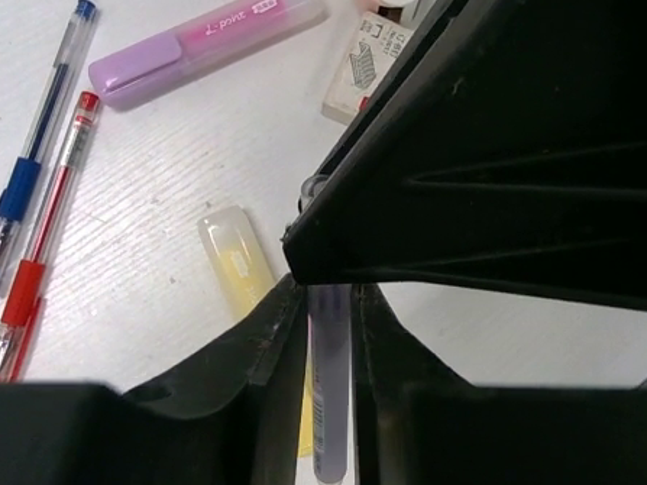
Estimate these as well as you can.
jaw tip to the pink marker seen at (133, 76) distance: 17.1 cm
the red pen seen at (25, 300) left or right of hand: left
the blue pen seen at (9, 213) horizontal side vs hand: left
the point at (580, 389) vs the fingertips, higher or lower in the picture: lower
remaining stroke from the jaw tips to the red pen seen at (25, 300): 5.0 cm
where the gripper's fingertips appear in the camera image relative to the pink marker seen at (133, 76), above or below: below
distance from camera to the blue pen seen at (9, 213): 25.5 cm
